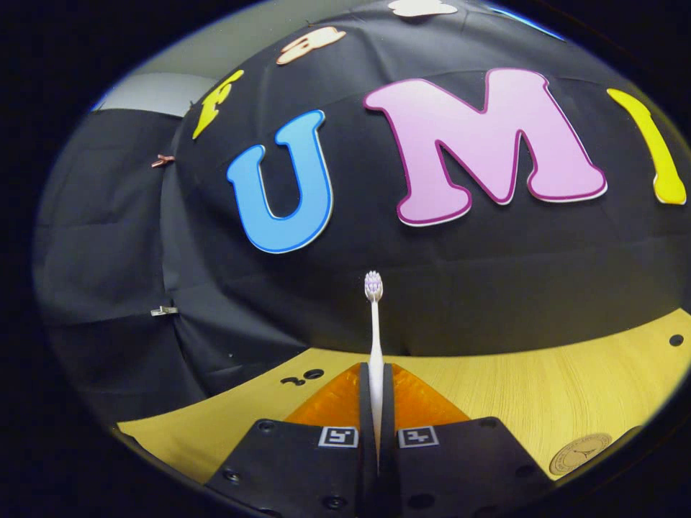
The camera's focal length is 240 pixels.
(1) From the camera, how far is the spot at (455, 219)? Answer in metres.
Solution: 0.333 m
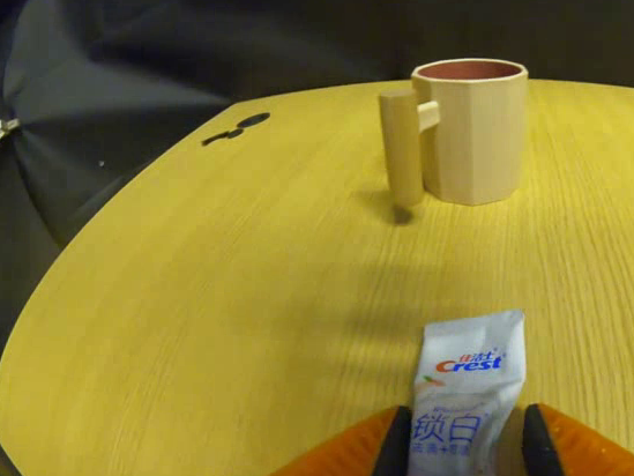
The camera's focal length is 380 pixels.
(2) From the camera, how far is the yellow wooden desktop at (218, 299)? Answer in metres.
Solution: 0.245 m
